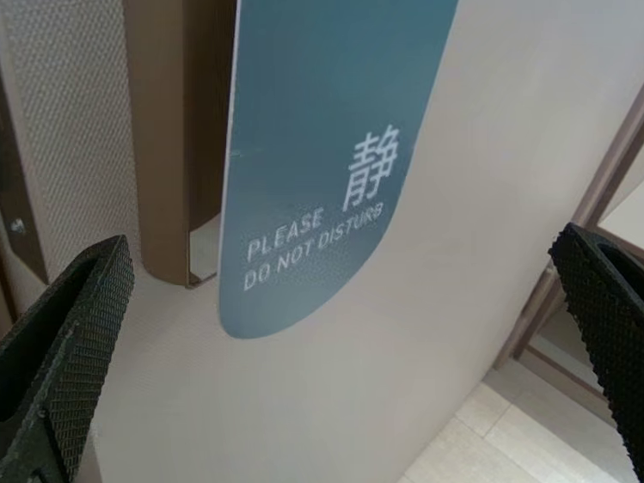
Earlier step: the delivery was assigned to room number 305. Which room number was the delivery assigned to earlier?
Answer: The delivery was assigned to room 305.
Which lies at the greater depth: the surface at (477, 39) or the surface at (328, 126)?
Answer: The surface at (477, 39)
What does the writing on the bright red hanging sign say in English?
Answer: The sign is actually teal-blue rather than red, and it says "PLEASE DO NOT DISTURB".
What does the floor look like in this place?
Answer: The floor is covered in light beige tiles or panels with visible seams.
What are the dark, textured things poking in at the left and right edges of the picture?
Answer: They appear to be the fingers of the gripper that the camera is mounted on.
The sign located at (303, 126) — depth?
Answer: 0.154 metres
